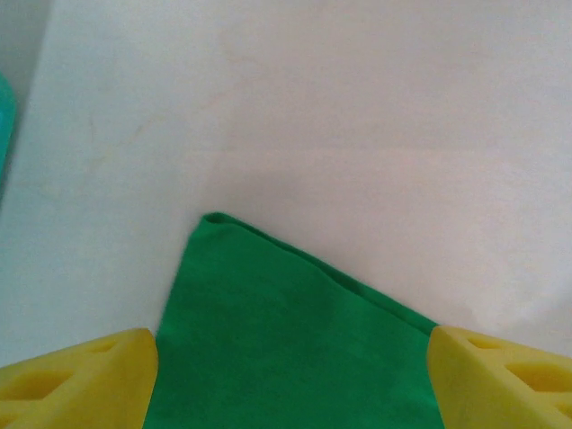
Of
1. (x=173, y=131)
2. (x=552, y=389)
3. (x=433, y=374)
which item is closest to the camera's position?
(x=552, y=389)

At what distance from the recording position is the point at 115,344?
8.1cm

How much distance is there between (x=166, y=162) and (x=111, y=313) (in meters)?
0.063

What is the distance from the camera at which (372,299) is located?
142mm

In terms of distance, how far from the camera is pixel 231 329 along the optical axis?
139 millimetres

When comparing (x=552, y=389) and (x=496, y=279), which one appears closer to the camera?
(x=552, y=389)

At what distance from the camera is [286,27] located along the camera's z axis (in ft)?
0.446

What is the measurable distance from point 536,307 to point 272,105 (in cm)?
13.8

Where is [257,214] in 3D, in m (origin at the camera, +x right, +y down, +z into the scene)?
(-0.011, 0.000, 0.138)

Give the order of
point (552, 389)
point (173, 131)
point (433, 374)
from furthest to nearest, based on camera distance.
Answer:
1. point (173, 131)
2. point (433, 374)
3. point (552, 389)

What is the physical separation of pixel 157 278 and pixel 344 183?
8.2cm

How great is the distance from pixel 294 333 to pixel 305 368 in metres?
0.015

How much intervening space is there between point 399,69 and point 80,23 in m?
0.123

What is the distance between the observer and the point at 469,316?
146 millimetres

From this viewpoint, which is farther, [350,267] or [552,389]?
[350,267]

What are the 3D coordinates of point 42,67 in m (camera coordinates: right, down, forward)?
(-0.091, -0.055, 0.130)

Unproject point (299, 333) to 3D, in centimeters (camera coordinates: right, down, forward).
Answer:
(0.5, 4.7, 14.1)

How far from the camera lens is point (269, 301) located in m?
0.139

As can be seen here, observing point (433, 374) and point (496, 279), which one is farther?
point (496, 279)

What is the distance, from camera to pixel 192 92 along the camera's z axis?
13.5 centimetres

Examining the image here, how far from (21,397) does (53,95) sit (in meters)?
0.110

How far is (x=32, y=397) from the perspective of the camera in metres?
0.067

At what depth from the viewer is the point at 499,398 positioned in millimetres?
63
